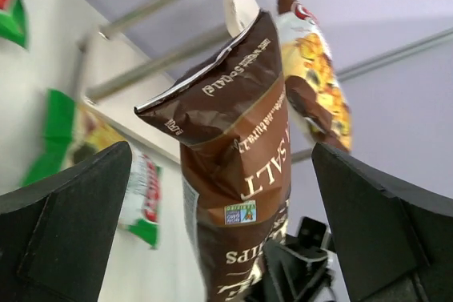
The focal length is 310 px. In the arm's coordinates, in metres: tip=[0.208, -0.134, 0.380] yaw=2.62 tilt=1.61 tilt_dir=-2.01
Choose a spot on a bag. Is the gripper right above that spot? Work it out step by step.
Bag: pixel (240, 151)
Going straight down, the gripper lands: left of the image
Gap right in the image ≈ 0.047 m
Gap up in the image ≈ 0.041 m
Image right, in the arm's axes = (cos(yaw), sin(yaw)) = (cos(2.62), sin(2.62)) = (-0.867, 0.498)
Image up, in the arm's axes = (-sin(yaw), cos(yaw)) = (-0.498, -0.867)
Move = gap right · image right + gap up · image up = 0.047 · (-0.867, 0.498) + 0.041 · (-0.498, -0.867) = (-0.061, -0.012) m
Target = tip + move = (0.208, -0.134) + (-0.061, -0.012) = (0.147, -0.146) m
Distance to move = √((-0.061)² + (-0.012)²) = 0.062 m
Lined up (within 0.02 m)? 0.062 ≥ 0.02, so no
